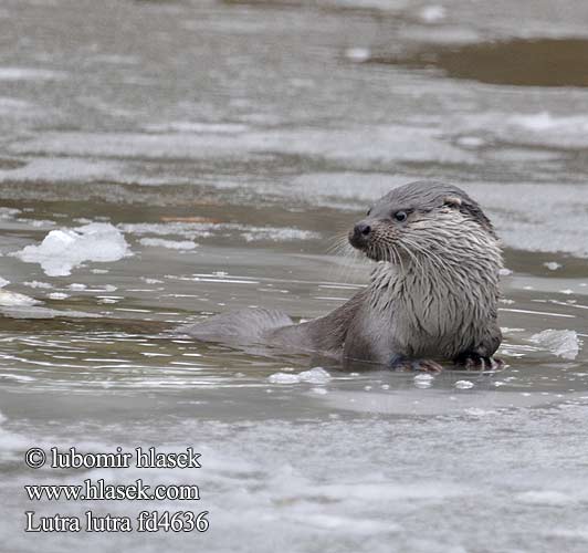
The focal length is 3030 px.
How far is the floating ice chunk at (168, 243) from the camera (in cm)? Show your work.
Edge pixels: (139, 242), (197, 246)
Actual size ≈ 23.4 cm
Size in the image = √((197 - 139)² + (246 - 242)²) = 58 px
Distance from the camera = focal length · actual size / size in the image = 3030 · 23.4 / 58 = 1222.4 cm
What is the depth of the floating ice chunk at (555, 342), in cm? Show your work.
Edge pixels: (531, 336), (578, 353)
Actual size ≈ 15.5 cm
Size in the image = √((578 - 531)² + (353 - 336)²) = 50 px
Distance from the camera = focal length · actual size / size in the image = 3030 · 15.5 / 50 = 939.3 cm
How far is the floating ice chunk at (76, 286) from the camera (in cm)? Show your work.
Edge pixels: (67, 286), (87, 287)
Actual size ≈ 6.9 cm
Size in the image = √((87 - 67)² + (287 - 286)²) = 20 px
Distance from the camera = focal length · actual size / size in the image = 3030 · 6.9 / 20 = 1045.3 cm
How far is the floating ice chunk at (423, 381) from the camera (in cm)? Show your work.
Edge pixels: (413, 379), (433, 379)
Actual size ≈ 5.5 cm
Size in the image = 433 - 413 = 20 px
Distance from the camera = focal length · actual size / size in the image = 3030 · 5.5 / 20 = 833.2 cm
